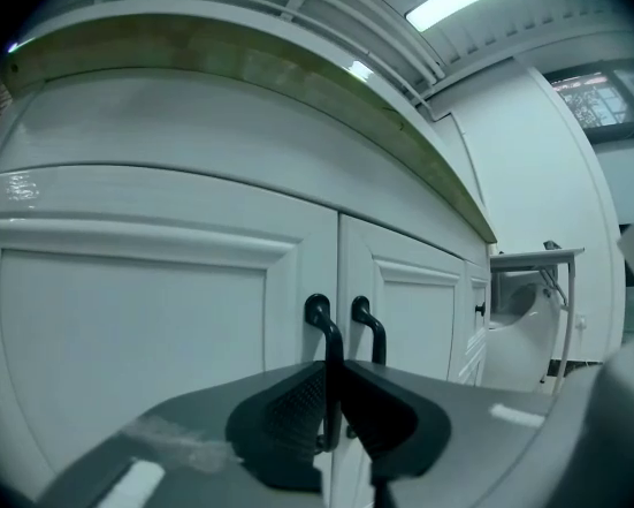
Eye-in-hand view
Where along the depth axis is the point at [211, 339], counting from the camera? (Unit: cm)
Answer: ~9.7cm
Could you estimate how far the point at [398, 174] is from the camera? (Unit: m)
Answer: ~0.176m
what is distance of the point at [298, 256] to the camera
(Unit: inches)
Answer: ~4.2in
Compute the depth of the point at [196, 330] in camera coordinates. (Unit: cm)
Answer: ~9.4cm
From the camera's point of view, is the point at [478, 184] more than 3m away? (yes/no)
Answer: No
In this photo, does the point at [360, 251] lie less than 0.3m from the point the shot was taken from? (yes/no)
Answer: Yes
